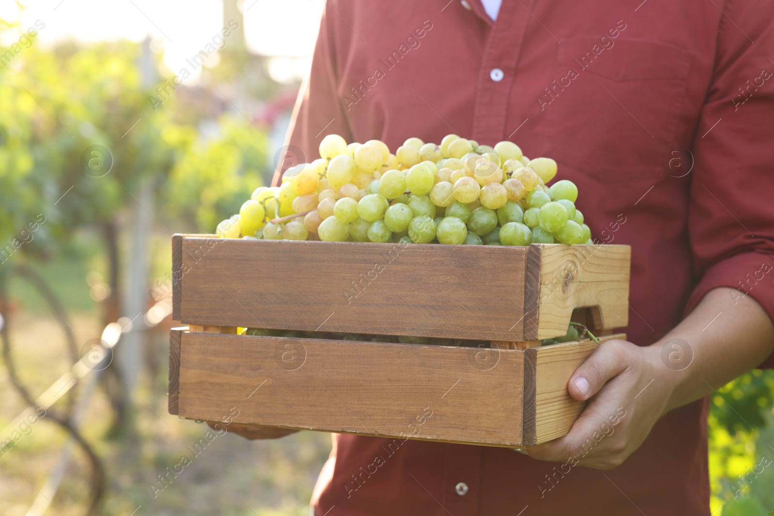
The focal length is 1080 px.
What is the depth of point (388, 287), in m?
0.931
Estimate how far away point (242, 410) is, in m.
0.978
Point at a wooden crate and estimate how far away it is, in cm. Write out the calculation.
Pixel: (389, 306)
Edge pixels: (172, 334), (625, 325)
Apparent size = √((625 − 172)² + (334 − 325)²) = 453 px
Actual size ≈ 39.5 cm
Depth = focal length × actual size / apparent size = 1080 × 39.5 / 453 = 94.2 cm
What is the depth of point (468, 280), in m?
0.911
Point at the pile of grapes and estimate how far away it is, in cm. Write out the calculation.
Pixel: (415, 197)
Edge pixels: (220, 224), (576, 197)
Apparent size = √((576 − 220)² + (224 − 197)²) = 357 px
Actual size ≈ 32.5 cm
Depth = focal length × actual size / apparent size = 1080 × 32.5 / 357 = 98.3 cm
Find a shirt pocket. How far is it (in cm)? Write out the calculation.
Pixel: (616, 107)
Edge pixels: (573, 167), (661, 43)
Apparent size = √((661 − 573)² + (167 − 43)²) = 152 px
Actual size ≈ 15.1 cm
Depth = focal length × actual size / apparent size = 1080 × 15.1 / 152 = 107.3 cm
